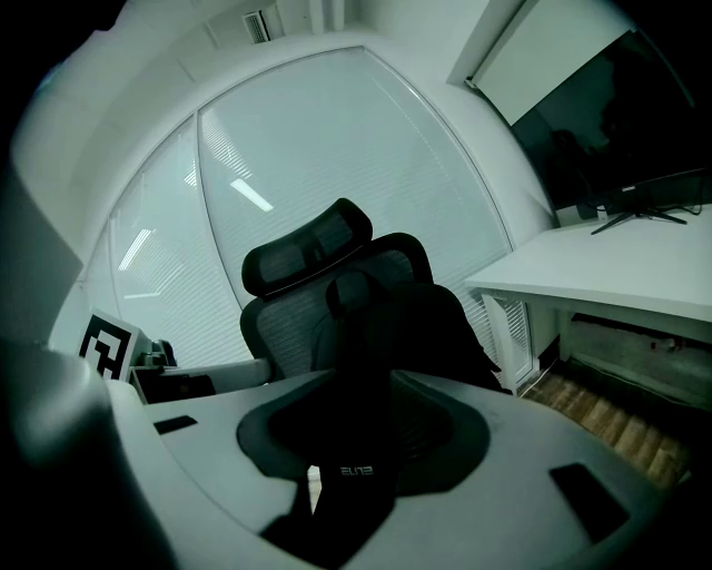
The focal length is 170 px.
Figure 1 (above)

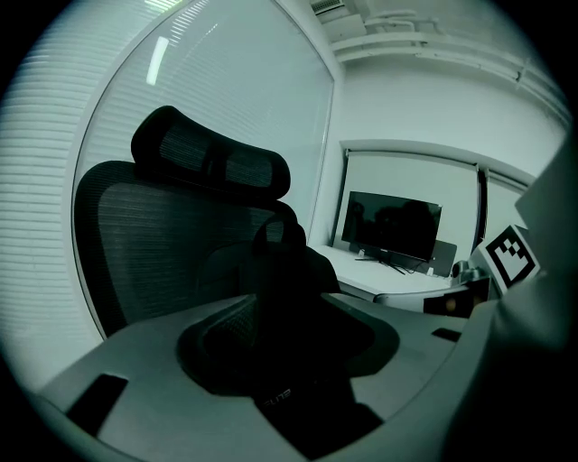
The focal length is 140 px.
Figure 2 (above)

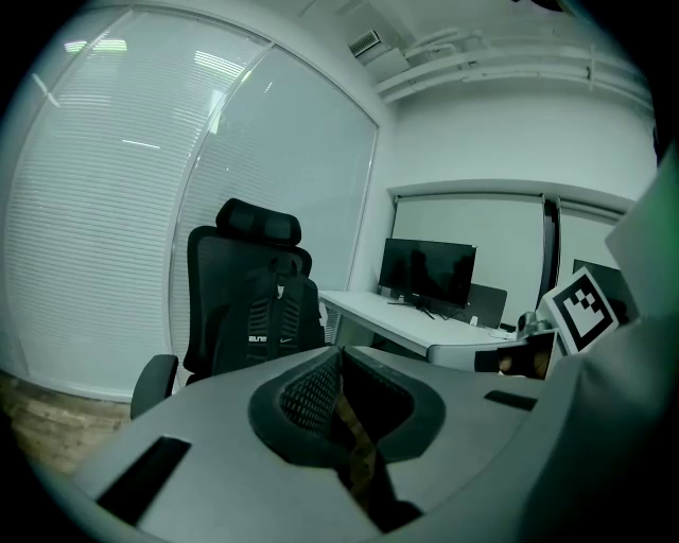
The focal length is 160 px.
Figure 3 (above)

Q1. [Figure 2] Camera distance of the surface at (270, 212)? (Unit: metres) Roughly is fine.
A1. 0.40

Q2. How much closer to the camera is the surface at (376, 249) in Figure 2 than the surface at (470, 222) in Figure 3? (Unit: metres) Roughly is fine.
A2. 0.21

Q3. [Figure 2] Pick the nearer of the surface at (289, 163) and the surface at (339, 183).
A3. surface at (289, 163)

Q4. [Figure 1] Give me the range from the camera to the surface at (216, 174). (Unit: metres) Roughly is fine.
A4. 0.57

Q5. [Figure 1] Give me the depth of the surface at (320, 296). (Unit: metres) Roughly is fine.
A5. 0.42

